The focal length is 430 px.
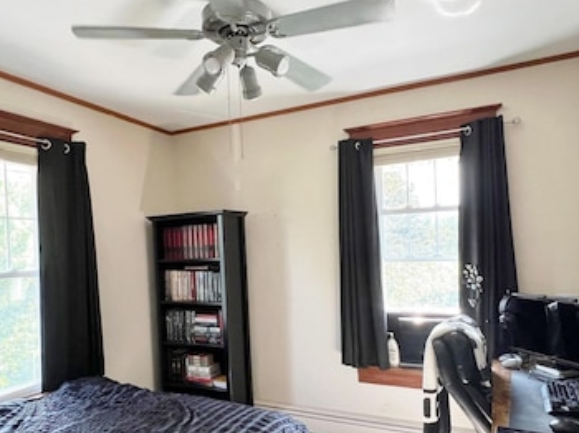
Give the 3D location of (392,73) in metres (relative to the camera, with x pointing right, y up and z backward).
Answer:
(0.68, 0.93, -2.96)

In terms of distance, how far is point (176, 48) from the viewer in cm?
244

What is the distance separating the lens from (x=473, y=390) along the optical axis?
1864 millimetres

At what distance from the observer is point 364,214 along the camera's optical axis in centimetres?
316

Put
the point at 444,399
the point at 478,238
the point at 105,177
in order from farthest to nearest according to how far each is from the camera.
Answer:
the point at 105,177
the point at 478,238
the point at 444,399

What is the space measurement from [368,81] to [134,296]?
2.46 m

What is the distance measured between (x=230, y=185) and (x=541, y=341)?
2581 mm

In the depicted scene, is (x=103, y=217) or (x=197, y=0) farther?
(x=103, y=217)

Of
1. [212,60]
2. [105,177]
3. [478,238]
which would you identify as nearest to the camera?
[212,60]

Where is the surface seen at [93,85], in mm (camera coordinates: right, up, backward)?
(-1332, 871, -2937)

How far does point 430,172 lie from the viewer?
316 cm

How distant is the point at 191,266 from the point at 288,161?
121 cm

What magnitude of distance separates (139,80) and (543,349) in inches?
114

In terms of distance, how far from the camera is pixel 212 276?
3.44 meters

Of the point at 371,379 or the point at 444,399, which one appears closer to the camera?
the point at 444,399

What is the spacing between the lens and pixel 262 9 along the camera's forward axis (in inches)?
71.6

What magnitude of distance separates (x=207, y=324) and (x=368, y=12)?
2.66m

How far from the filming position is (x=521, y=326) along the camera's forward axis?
2.40 meters

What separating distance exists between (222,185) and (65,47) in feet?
5.58

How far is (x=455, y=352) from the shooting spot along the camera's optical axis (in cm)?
194

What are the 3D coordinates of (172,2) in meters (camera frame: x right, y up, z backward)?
(-0.53, 0.95, -2.00)

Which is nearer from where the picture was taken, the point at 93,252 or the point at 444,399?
the point at 444,399

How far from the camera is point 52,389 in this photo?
8.76 ft
